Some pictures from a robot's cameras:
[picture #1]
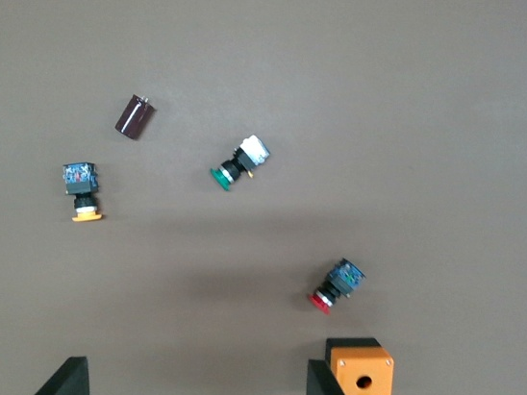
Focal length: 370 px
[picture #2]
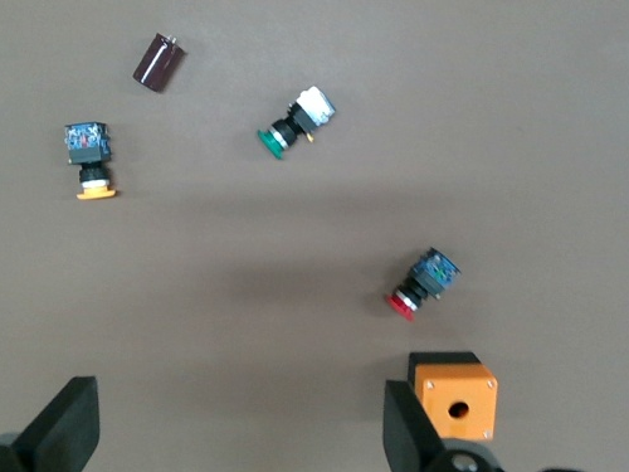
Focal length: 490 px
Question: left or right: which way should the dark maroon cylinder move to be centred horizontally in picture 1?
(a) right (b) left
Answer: (a) right

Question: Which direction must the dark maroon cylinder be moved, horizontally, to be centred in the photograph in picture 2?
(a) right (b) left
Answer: (a) right

